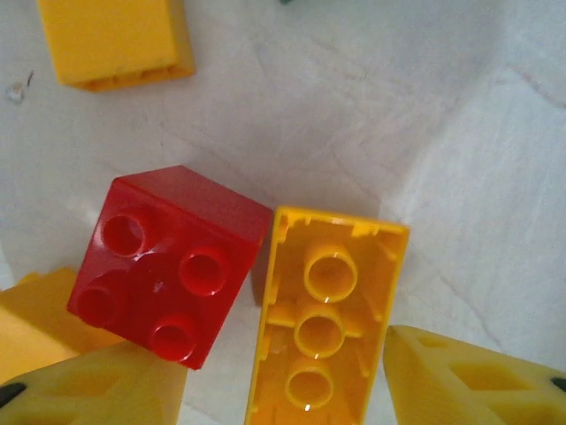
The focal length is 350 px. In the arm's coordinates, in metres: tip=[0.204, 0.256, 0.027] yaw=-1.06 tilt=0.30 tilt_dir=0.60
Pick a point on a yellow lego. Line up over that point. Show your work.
Yellow lego: pixel (334, 263)
Where the gripper would land: (284, 342)
Offset right in the image ≈ 0.014 m
Offset up in the image ≈ 0.022 m
Image right, in the arm's axes = (cos(yaw), sin(yaw)) = (cos(-1.06), sin(-1.06)) = (0.489, -0.872)
Image up, in the arm's axes = (-sin(yaw), cos(yaw)) = (0.872, 0.489)
Move = offset right × image right + offset up × image up = 0.014 × (0.489, -0.872) + 0.022 × (0.872, 0.489) = (0.026, -0.001) m
Goal = tip + move = (0.204, 0.256) + (0.026, -0.001) = (0.230, 0.255) m
Distance to move = √(0.026² + (-0.001)²) = 0.026 m
Lined up already (within 0.02 m)? 0.026 ≥ 0.02, so no
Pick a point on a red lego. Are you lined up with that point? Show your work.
Red lego: pixel (175, 243)
Where the gripper would land: (284, 342)
Offset right in the image ≈ -0.020 m
Offset up in the image ≈ 0.033 m
Image right, in the arm's axes = (cos(yaw), sin(yaw)) = (cos(-1.06), sin(-1.06)) = (0.489, -0.872)
Image up, in the arm's axes = (-sin(yaw), cos(yaw)) = (0.872, 0.489)
Move = offset right × image right + offset up × image up = -0.020 × (0.489, -0.872) + 0.033 × (0.872, 0.489) = (0.019, 0.034) m
Goal = tip + move = (0.204, 0.256) + (0.019, 0.034) = (0.223, 0.290) m
Distance to move = √(0.019² + 0.034²) = 0.039 m
Lined up (within 0.02 m)? 0.039 ≥ 0.02, so no
